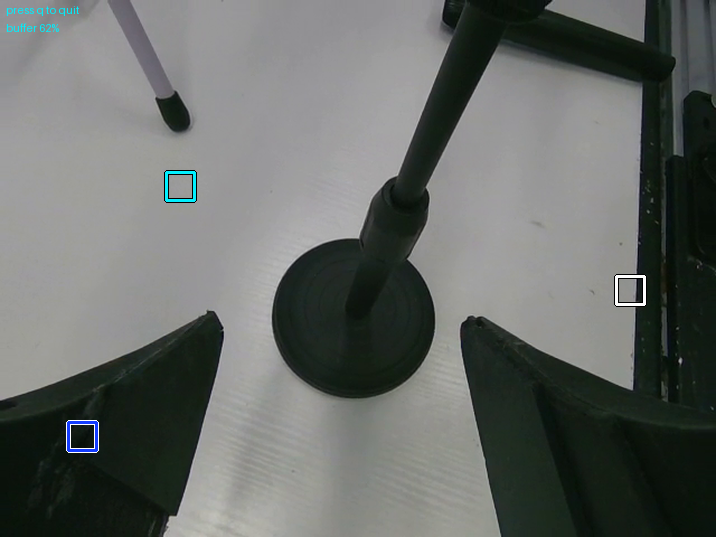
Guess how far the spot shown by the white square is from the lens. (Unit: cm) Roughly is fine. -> 34 centimeters
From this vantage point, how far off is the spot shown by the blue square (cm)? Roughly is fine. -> 8 centimeters
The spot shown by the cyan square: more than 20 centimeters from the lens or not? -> yes
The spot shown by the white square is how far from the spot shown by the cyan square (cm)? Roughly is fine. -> 36 centimeters
